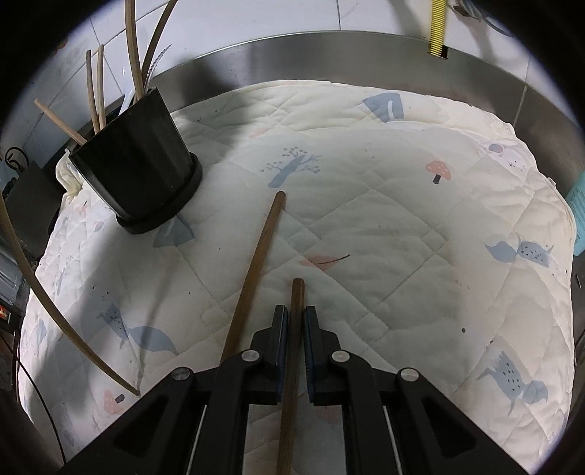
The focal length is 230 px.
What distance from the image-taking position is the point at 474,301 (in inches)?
4.22

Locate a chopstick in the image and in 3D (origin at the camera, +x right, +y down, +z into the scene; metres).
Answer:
[297,296], at (0.002, 0.026, 0.127)

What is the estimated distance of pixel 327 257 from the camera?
141 millimetres

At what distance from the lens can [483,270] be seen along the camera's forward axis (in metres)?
0.115

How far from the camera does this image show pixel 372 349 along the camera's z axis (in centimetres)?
10.8

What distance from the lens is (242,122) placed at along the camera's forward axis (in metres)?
0.239

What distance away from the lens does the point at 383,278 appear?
128 millimetres

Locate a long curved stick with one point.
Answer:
(55,311)

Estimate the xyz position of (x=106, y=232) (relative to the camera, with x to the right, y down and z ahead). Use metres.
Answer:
(-0.227, -0.024, 0.201)

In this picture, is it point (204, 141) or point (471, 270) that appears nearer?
point (471, 270)

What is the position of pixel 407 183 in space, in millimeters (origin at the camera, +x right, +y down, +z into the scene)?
(95, -56, 163)

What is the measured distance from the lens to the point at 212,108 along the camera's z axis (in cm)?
23.3

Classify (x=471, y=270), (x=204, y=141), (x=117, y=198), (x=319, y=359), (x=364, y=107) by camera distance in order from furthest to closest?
(x=204, y=141) → (x=364, y=107) → (x=117, y=198) → (x=471, y=270) → (x=319, y=359)

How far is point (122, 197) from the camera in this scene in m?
0.150

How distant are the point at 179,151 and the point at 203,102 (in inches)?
4.48

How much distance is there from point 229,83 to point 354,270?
261mm

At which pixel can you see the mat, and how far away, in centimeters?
[402, 219], 14.7 centimeters

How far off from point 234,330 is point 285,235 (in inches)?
2.84

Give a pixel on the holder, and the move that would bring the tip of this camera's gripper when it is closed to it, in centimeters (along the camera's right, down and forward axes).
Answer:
(139, 175), offset (-12.9, -10.0, 1.6)

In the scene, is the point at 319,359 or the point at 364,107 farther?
the point at 364,107

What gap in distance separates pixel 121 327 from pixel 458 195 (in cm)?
30.3
